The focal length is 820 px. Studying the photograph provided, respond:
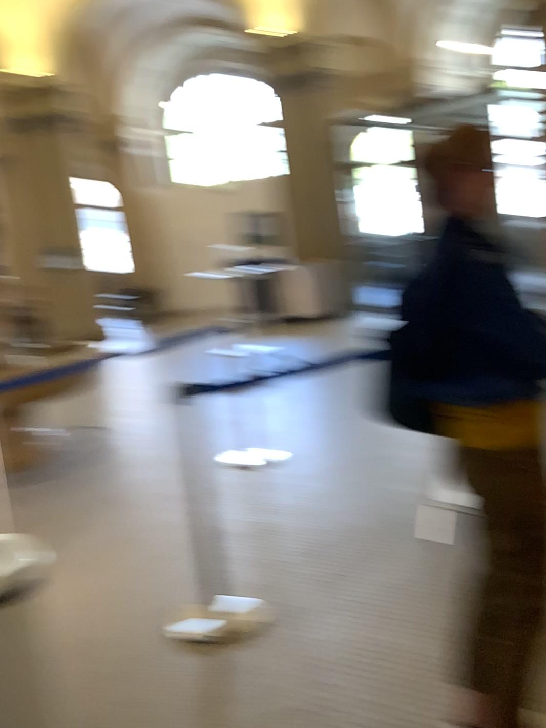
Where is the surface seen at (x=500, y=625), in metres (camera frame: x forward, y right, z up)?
(1.98, 0.54, -0.62)

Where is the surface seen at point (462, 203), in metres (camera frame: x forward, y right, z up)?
(1.92, 0.44, 0.38)

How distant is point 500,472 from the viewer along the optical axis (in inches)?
75.2

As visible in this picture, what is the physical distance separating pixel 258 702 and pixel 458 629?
0.75 meters

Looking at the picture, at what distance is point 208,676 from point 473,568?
1145mm

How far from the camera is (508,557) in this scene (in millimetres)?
1940

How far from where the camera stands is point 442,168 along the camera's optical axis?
73.9 inches

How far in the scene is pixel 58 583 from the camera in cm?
377

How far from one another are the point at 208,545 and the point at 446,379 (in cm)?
241

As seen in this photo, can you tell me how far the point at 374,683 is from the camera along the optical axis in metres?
2.65

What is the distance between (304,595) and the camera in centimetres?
336

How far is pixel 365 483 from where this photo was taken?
15.6 feet

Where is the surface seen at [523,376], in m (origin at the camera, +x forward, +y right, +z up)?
(1.89, 0.57, -0.03)

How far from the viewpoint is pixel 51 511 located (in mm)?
4824

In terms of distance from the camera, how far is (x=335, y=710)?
2.54m
